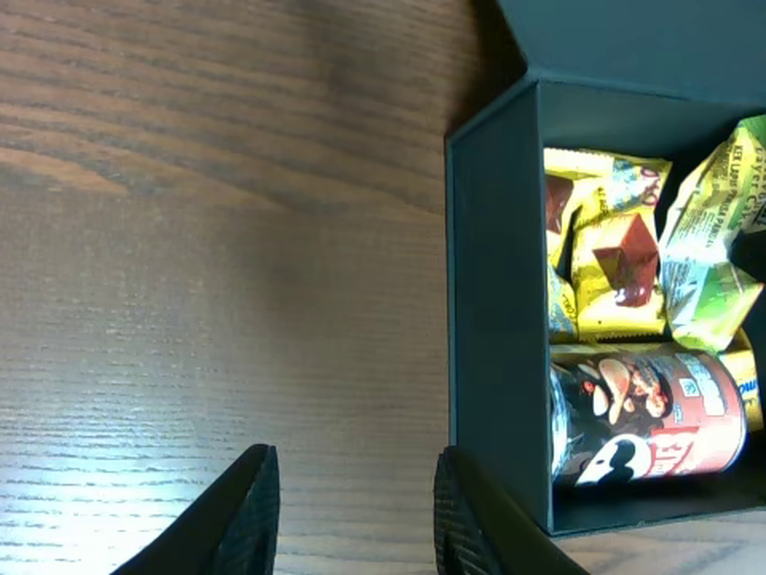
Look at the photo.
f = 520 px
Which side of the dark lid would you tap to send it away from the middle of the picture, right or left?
Left

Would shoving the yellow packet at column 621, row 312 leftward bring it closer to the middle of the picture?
Yes

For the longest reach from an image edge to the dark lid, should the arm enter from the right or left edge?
Left

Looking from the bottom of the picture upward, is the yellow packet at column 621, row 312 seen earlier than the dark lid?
Yes

